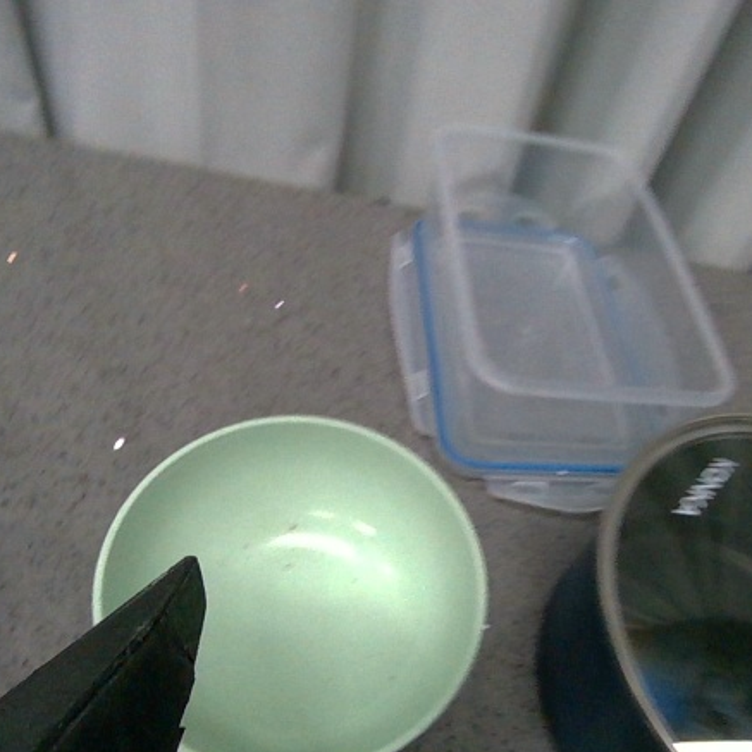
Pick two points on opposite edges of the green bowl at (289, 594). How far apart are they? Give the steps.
Actual size ≈ 13.0 cm
Edge pixels: (197, 439), (399, 750)
Apparent size = √((399 − 197)² + (750 − 439)²) = 371 px
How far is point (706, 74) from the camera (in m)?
0.44
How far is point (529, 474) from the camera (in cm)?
34.2
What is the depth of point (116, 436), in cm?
32.5
